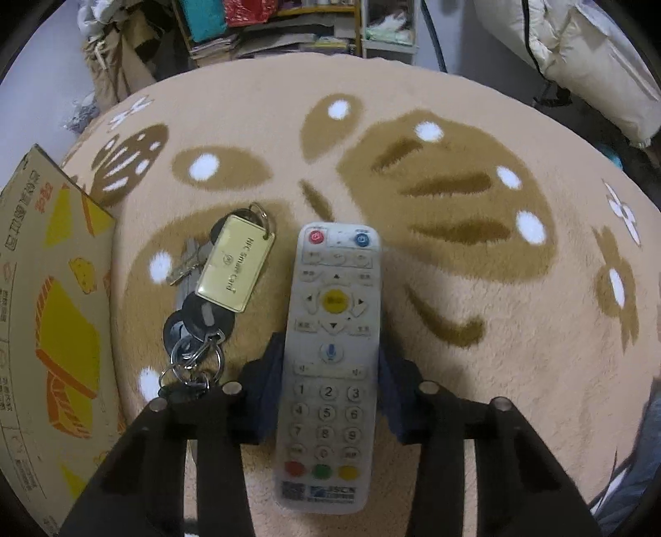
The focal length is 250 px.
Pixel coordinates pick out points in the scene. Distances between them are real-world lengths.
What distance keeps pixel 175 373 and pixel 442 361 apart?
0.140 meters

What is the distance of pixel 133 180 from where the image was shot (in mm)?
167

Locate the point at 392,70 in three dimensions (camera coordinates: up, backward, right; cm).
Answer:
(24.2, -22.4, 7.5)

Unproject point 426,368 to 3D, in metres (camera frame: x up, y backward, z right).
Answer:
(-0.046, -0.113, 0.048)

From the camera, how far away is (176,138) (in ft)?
0.604

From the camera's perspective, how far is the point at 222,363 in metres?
0.119

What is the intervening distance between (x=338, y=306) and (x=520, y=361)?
10.8 cm

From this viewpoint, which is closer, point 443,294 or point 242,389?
point 242,389

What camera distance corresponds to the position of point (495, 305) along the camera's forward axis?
119 millimetres

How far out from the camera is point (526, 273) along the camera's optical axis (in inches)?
4.83

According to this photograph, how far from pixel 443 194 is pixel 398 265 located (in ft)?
0.194

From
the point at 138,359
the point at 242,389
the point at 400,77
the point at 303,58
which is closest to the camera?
the point at 242,389

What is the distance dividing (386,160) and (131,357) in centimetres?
21.2

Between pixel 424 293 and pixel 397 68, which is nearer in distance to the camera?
pixel 424 293

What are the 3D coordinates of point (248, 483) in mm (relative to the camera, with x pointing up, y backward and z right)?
(-110, -95, -42)

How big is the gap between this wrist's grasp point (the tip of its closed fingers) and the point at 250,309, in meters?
0.046

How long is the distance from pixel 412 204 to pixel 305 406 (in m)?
0.124

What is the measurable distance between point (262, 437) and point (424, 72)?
1.220 ft

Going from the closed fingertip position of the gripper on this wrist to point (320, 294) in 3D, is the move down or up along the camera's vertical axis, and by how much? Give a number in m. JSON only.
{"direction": "up", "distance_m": 0.028}

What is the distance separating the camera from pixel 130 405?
10.9cm

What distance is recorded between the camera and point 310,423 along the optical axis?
9.5 centimetres

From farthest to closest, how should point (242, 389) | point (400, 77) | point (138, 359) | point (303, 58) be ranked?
point (303, 58) → point (400, 77) → point (138, 359) → point (242, 389)

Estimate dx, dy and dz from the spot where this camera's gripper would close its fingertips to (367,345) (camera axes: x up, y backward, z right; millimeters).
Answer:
(6, 23, 15)

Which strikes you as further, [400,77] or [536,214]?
[400,77]

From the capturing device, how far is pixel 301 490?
8.2 centimetres

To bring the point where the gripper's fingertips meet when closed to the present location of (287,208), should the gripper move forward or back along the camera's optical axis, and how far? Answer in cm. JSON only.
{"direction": "forward", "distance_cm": 2.0}

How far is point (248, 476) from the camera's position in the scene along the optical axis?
97 mm
